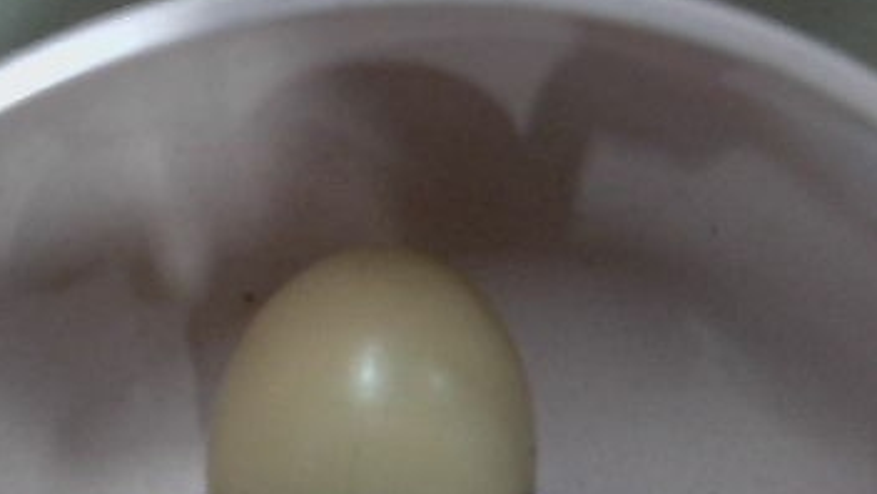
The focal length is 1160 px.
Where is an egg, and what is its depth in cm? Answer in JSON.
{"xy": [372, 435], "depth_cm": 12.9}
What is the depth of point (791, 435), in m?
0.15
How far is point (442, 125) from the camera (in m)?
0.14
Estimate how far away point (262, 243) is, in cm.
15.6
